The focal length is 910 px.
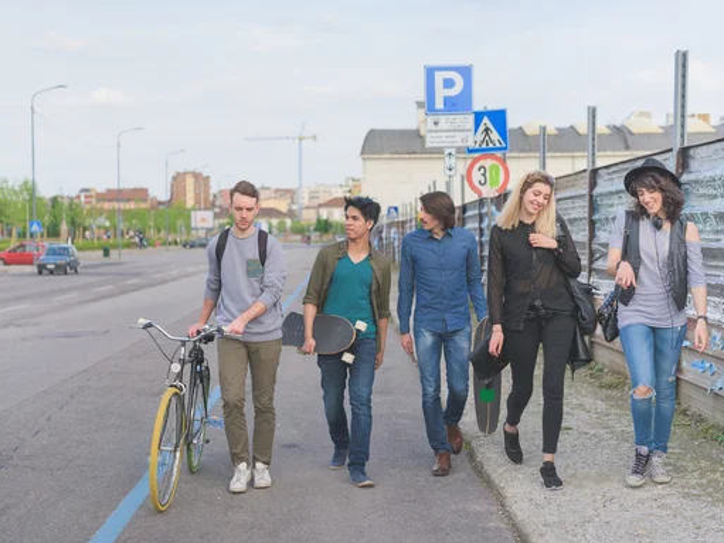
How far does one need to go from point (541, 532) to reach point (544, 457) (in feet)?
3.04

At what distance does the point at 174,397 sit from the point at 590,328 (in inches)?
96.3

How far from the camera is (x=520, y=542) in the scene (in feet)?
15.0

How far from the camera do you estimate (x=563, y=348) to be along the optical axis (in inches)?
213

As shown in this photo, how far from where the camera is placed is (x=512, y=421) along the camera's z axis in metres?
5.89

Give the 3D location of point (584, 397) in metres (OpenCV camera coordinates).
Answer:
(1.96, 1.11, 8.06)

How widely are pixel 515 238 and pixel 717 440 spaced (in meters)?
2.10

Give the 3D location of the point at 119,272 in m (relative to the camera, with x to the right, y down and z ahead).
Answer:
(-10.72, 0.06, 40.27)

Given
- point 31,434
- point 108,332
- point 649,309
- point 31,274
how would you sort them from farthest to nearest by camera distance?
point 31,274
point 108,332
point 31,434
point 649,309

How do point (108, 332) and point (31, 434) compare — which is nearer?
point (31, 434)

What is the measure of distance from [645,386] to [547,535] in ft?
4.01

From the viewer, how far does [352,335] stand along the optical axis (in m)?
5.60

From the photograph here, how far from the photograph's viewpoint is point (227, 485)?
567 centimetres

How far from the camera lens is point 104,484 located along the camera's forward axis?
224 inches

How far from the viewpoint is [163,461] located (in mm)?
5046

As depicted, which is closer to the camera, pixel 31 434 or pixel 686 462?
pixel 686 462

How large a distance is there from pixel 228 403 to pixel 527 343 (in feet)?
6.06

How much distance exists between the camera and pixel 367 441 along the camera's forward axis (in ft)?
19.0

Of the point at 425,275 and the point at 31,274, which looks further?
the point at 31,274

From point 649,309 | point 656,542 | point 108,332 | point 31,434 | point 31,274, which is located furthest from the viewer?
point 31,274

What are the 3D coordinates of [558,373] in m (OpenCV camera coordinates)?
(1.17, 0.60, 5.41)

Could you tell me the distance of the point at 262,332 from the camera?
5.59 meters

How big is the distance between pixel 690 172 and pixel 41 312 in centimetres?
1550
